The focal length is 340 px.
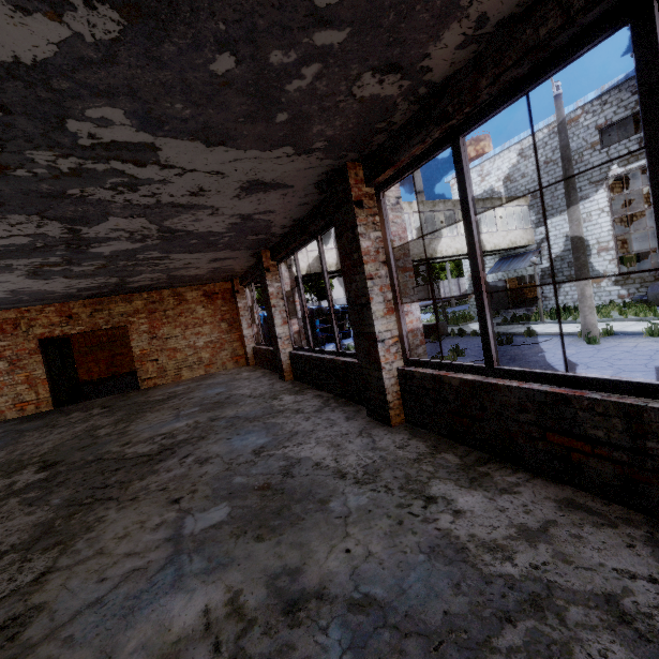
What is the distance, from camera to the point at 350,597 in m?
1.88

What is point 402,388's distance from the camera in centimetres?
419

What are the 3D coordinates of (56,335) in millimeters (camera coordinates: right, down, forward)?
(-8485, 195, 10611)

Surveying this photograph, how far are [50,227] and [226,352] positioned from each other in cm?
859

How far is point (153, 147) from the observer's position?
295cm

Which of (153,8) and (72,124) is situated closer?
(153,8)

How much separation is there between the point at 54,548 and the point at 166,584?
1424 mm

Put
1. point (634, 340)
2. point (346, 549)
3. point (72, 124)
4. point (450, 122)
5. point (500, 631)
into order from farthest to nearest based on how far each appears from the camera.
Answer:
1. point (634, 340)
2. point (450, 122)
3. point (72, 124)
4. point (346, 549)
5. point (500, 631)

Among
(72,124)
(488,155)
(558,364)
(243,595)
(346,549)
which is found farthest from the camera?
(488,155)

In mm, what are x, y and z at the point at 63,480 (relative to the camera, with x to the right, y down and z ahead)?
(-3391, 1926, 4375)

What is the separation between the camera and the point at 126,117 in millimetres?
2494

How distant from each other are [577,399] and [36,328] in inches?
525

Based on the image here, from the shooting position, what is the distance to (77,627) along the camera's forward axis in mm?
2004

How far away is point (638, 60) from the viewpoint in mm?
1811

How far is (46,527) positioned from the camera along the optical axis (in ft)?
10.6

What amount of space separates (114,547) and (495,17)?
15.3 ft

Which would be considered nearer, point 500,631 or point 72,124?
point 500,631

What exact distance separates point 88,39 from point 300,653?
328cm

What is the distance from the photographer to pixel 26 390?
33.8 ft

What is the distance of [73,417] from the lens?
28.2ft

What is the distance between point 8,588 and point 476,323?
2423 centimetres

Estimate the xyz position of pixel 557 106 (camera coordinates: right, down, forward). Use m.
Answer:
(7.84, -7.66, 11.76)
